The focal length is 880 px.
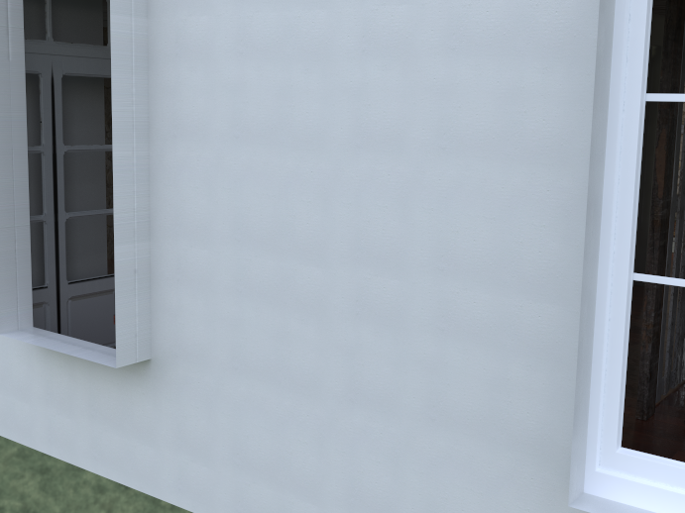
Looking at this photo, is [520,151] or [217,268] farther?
[217,268]

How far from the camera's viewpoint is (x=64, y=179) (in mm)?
6084

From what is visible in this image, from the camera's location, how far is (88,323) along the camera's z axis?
597 cm

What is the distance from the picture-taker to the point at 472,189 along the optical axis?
3.09 meters

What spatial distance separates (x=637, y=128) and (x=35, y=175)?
4413mm

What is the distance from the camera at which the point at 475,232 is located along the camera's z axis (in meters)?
3.11

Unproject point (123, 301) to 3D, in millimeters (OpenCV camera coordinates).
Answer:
(-1004, 206, 4076)

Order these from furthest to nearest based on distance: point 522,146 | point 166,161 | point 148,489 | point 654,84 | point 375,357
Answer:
point 654,84
point 148,489
point 166,161
point 375,357
point 522,146

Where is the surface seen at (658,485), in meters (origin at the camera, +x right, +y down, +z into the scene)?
(0.97, 0.71, 2.68)

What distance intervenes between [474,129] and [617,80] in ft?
1.94

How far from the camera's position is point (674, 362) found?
606cm

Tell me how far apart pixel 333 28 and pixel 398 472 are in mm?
1749

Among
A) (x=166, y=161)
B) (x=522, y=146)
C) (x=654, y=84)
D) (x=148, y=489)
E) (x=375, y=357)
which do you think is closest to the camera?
(x=522, y=146)

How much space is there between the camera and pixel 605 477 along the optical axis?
278cm

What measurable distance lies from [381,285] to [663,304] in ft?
9.84

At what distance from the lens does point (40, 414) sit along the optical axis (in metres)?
4.87

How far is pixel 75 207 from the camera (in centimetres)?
618

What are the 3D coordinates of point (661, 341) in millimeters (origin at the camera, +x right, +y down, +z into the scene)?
(2101, 558, 5713)

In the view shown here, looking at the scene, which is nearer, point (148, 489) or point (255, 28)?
point (255, 28)

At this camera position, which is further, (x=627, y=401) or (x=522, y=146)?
(x=627, y=401)

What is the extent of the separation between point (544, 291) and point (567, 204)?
0.31 meters

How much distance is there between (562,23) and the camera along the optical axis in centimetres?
282

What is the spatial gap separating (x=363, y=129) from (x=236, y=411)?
1433 mm
